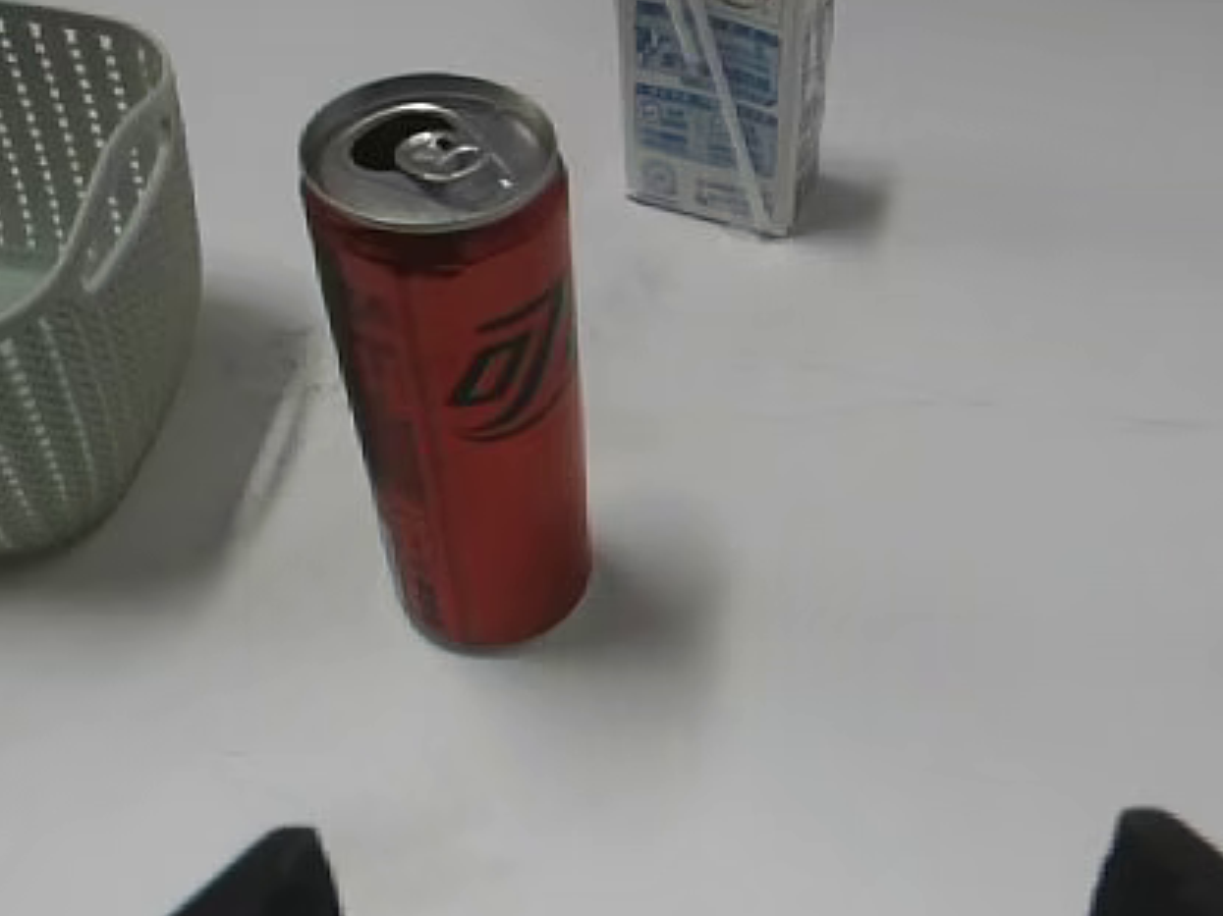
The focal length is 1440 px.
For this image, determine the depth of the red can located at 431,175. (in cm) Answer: Somewhere near 28.7 centimeters.
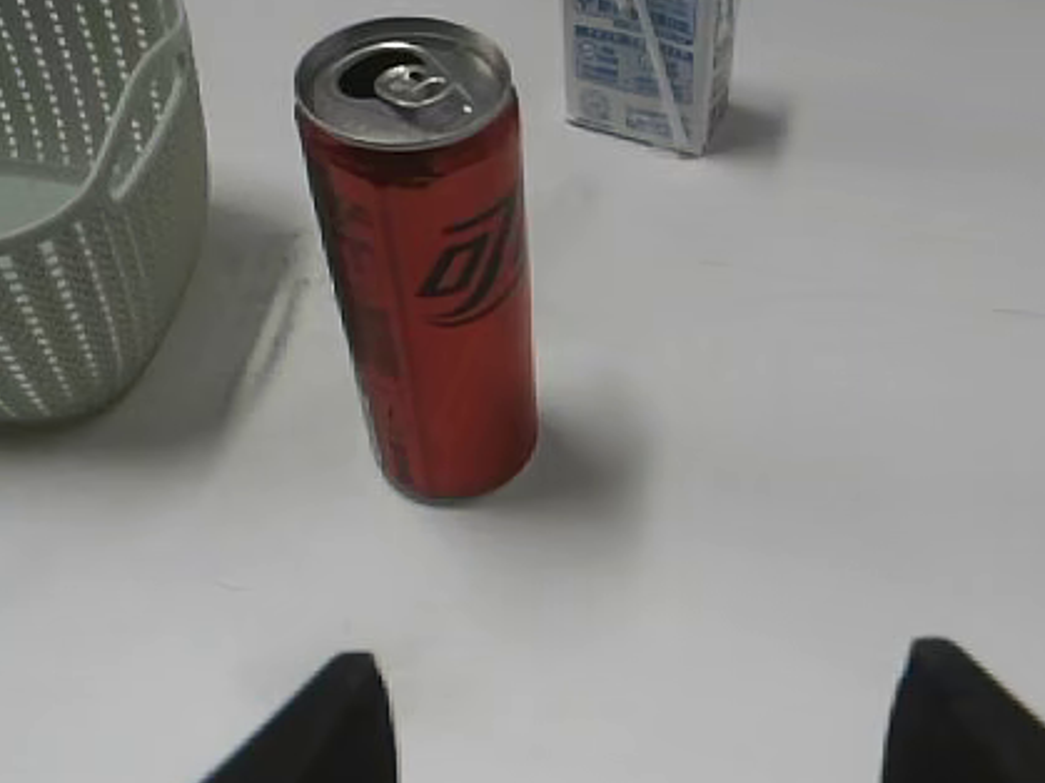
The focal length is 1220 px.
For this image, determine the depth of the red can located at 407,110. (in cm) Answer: Somewhere near 28.8 centimeters.
